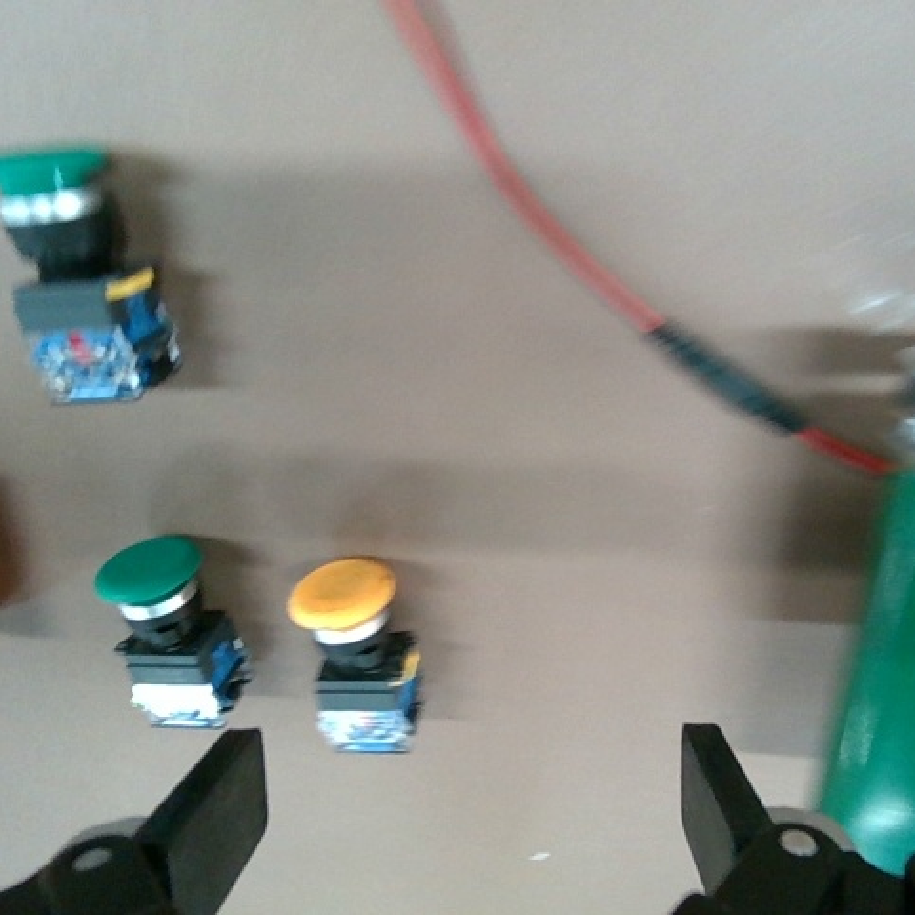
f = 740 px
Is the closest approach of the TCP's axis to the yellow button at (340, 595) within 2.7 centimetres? No
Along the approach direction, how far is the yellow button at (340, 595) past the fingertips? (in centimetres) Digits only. 11.4
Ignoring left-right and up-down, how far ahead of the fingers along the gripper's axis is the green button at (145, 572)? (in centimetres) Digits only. 11.9
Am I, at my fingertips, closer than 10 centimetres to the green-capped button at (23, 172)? No
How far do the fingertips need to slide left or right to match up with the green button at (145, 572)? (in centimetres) left: 13.5
